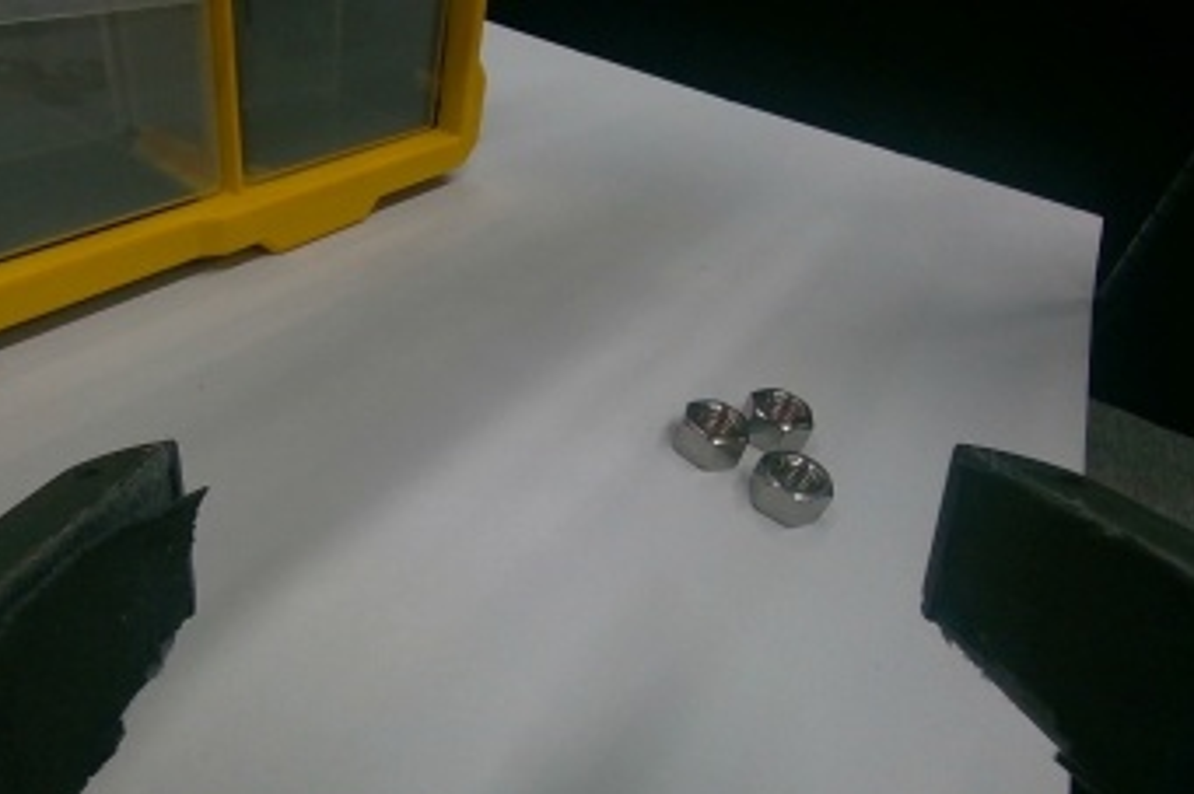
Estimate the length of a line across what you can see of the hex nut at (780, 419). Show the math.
Physical span ~ 2.1 cm
Endpoints: (751, 419), (814, 419)
Span in the image = 814 - 751 = 63 px
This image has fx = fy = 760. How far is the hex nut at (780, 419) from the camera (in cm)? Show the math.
Distance from the camera = focal length * physical span / span in the image = 760 * 2.1 / 63 = 25.3 cm
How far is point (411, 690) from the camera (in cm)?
17.2
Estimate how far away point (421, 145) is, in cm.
34.5
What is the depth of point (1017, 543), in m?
0.077
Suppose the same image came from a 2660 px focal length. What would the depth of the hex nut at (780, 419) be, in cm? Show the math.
Distance from the camera = focal length * physical span / span in the image = 2660 * 2.1 / 63 = 88.7 cm
